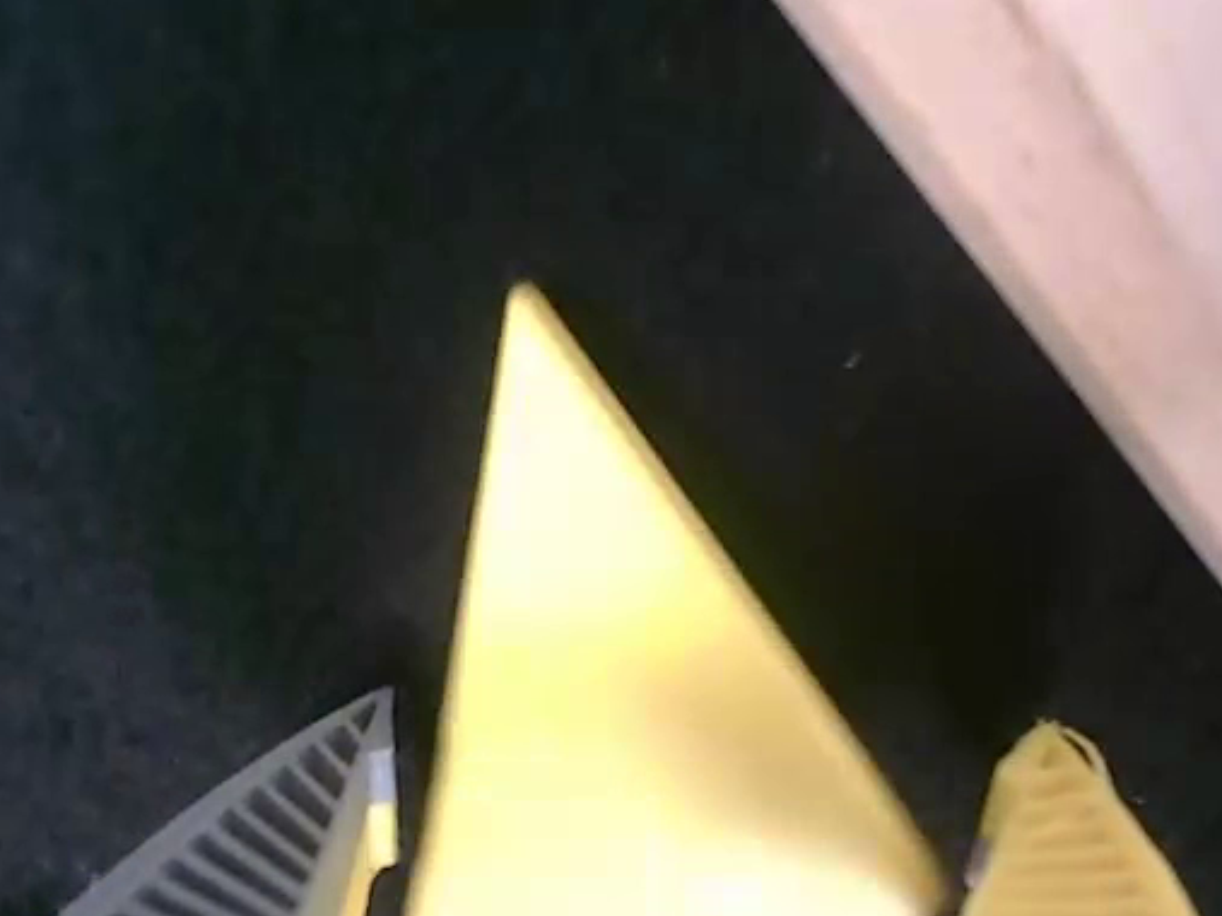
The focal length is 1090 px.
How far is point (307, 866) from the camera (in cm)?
9.7
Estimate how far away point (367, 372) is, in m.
0.10
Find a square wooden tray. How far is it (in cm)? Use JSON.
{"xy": [1071, 232], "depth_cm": 9.1}
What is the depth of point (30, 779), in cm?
11.8
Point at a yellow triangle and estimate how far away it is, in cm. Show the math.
Position in the image: (637, 762)
Edge pixels: (444, 709), (889, 784)
Size in the image = √((889 − 444)² + (784 − 709)²) = 451 px
Real size ≈ 4.3 cm
Distance from the camera = focal length × real size ÷ size in the image = 1090 × 4.3 ÷ 451 = 10.4 cm
